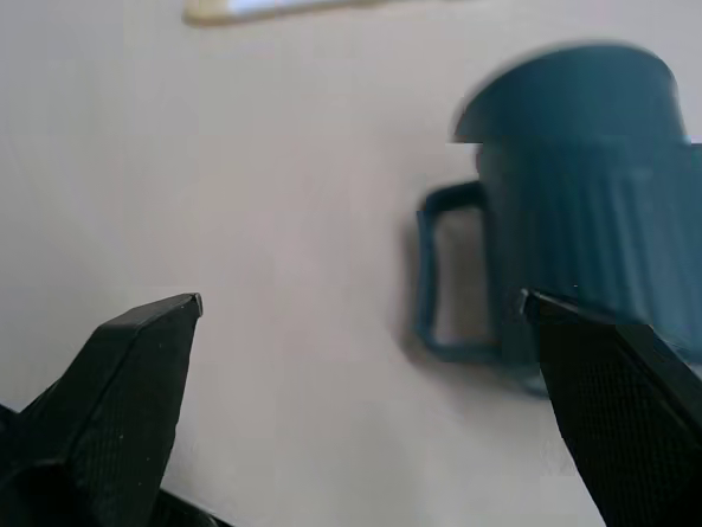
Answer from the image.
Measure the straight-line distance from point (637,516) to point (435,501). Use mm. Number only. 101
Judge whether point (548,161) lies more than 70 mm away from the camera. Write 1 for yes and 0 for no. 1
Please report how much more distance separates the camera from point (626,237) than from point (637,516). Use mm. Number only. 64
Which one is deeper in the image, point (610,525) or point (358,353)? point (358,353)
